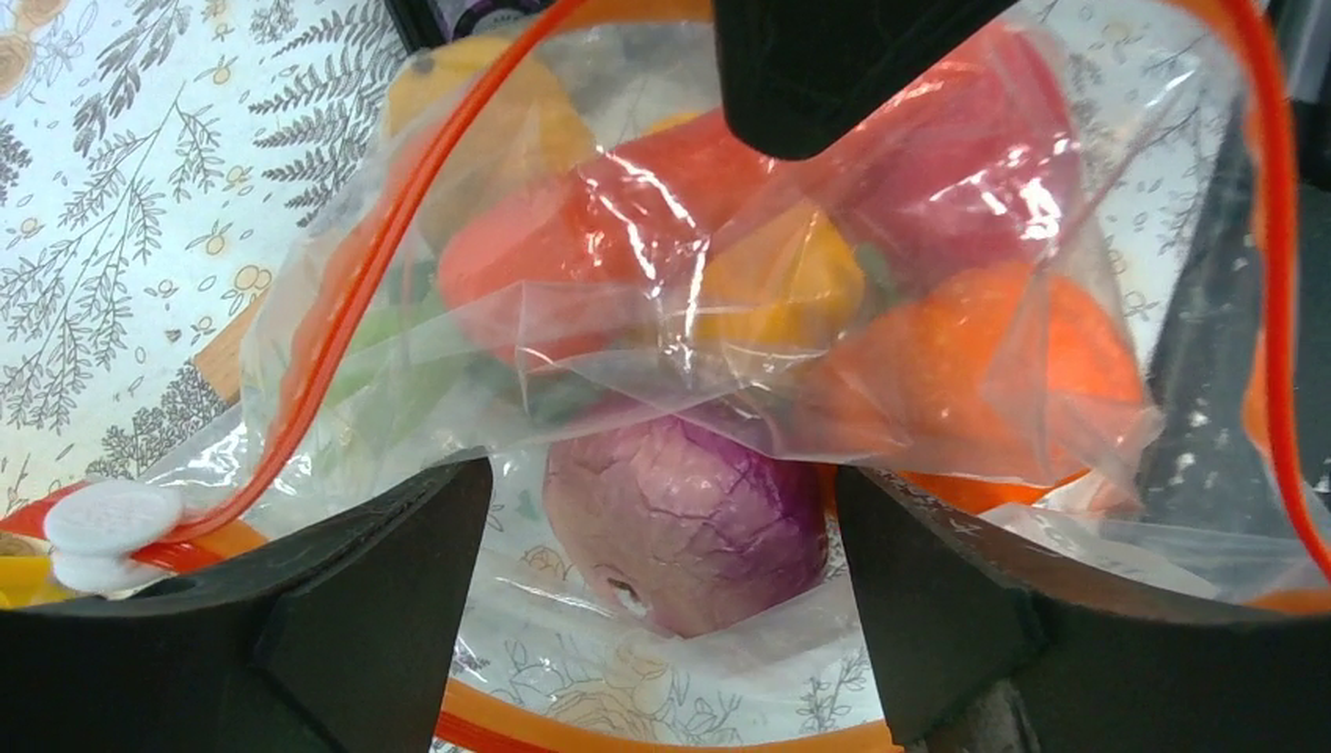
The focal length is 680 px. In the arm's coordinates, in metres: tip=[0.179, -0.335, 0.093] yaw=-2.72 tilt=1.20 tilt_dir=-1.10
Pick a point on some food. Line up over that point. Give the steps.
Food: pixel (686, 516)
Where the gripper would land: (659, 468)
Gap right in the picture ≈ 0.007 m
Gap up in the picture ≈ -0.012 m
Picture right, in the arm's axes = (cos(yaw), sin(yaw)) = (cos(-2.72), sin(-2.72)) = (-0.912, -0.409)
Picture up, in the arm's axes = (-sin(yaw), cos(yaw)) = (0.409, -0.912)
Move = gap right × picture right + gap up × picture up = 0.007 × (-0.912, -0.409) + (-0.012) × (0.409, -0.912) = (-0.011, 0.008) m
Goal = tip + move = (0.179, -0.335) + (-0.011, 0.008) = (0.168, -0.327) m
Distance to move = √((-0.011)² + 0.008²) = 0.014 m
Lined up before the move (within 0.02 m)? 0.014 < 0.02, so yes
